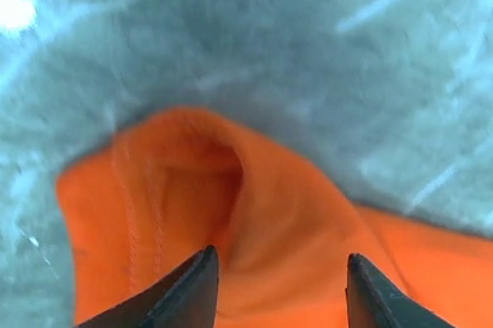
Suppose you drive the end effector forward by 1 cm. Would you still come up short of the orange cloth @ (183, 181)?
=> Yep.
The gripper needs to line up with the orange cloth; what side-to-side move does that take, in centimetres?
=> Left by 3.1 cm.
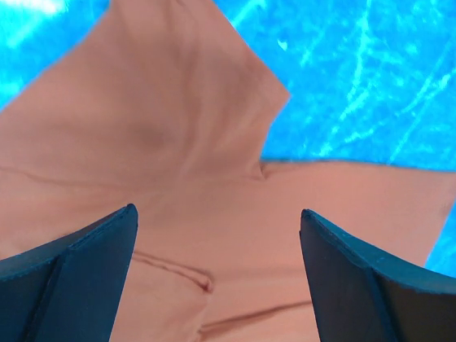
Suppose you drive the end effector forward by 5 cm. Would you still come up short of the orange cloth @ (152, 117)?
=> Yep.
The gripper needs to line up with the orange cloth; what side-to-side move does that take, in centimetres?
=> Left by 5.5 cm.
